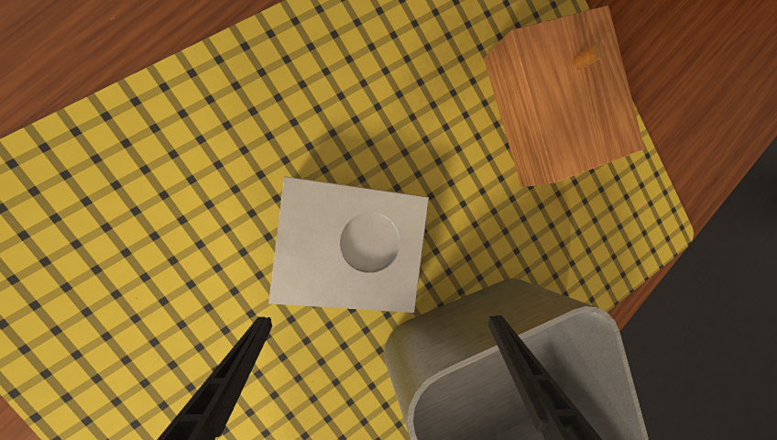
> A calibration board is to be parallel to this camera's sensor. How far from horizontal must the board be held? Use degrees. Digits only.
11
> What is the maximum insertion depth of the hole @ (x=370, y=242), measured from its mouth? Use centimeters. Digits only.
0.6
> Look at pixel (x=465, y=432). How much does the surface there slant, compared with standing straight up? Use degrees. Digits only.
90
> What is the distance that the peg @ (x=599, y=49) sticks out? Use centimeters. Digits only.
1.4
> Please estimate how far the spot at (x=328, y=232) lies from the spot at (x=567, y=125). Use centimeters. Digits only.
15.5
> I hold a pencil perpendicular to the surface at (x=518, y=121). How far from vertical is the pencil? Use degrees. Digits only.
90
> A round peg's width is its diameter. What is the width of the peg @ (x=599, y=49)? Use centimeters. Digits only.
0.8
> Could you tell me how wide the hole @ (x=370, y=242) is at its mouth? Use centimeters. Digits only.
3.3
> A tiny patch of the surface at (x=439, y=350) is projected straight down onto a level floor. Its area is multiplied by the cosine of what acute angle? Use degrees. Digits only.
90
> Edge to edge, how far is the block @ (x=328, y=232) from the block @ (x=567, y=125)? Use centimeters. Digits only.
7.5
